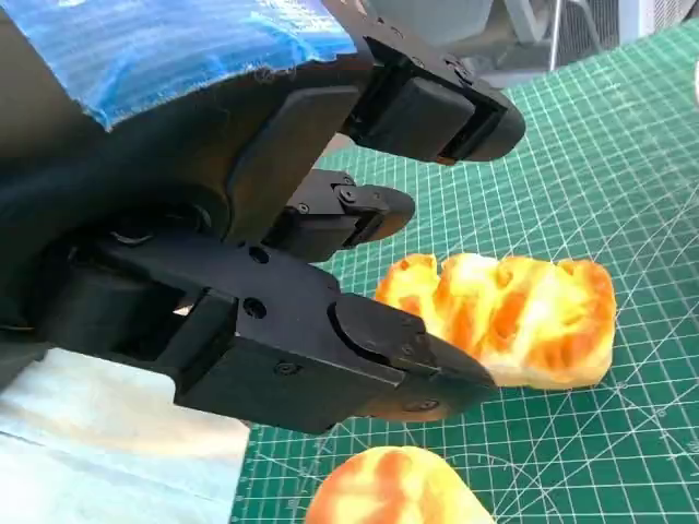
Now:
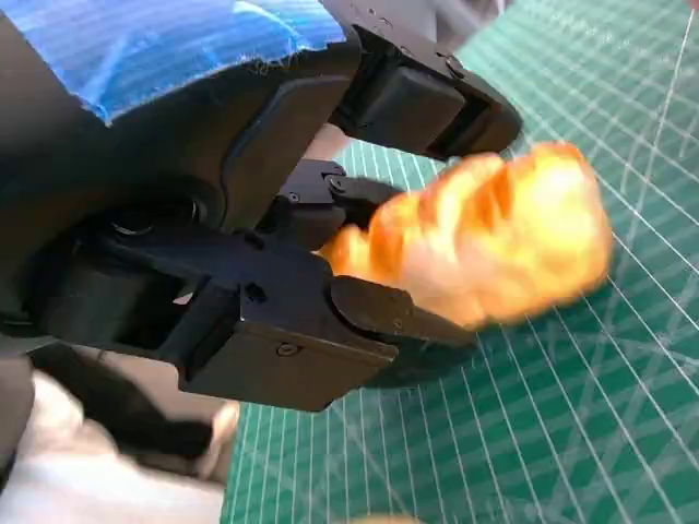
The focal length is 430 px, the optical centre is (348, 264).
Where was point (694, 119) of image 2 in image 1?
[689, 241]
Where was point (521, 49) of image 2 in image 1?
[582, 112]
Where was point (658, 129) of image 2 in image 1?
[664, 238]
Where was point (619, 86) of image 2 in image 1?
[649, 189]
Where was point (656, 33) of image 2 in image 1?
[689, 156]
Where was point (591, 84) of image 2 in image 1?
[629, 176]
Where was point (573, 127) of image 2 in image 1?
[605, 207]
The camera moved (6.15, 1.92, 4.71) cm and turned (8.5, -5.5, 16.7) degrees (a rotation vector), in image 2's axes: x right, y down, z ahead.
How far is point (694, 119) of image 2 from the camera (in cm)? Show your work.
In image 1: (689, 241)
Lens distortion: small
Corrected for the turn = (689, 241) rotated by (-8.5, 5.5, -16.7) degrees = (742, 194)
Disparity in y = 194 - 119 = 75 px
Pixels from centre = 194 - 264 = -70 px
Depth = (focal length * move down - pixels from centre * move ahead) / disparity = (430 * 1.92 - (-70) * 4.71) / 75 = (825.6 - (-329.7)) / 75 = 1155.3 / 75 = 15.4 cm
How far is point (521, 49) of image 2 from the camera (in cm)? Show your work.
In image 1: (582, 112)
Lens distortion: small
Corrected for the turn = (582, 112) rotated by (-8.5, 5.5, -16.7) degrees = (578, 108)
Disparity in y = 108 - 49 = 59 px
Pixels from centre = 108 - 264 = -156 px
Depth = (focal length * move down - pixels from centre * move ahead) / disparity = (430 * 1.92 - (-156) * 4.71) / 59 = (825.6 - (-734.76)) / 59 = 1560.36 / 59 = 26.4 cm
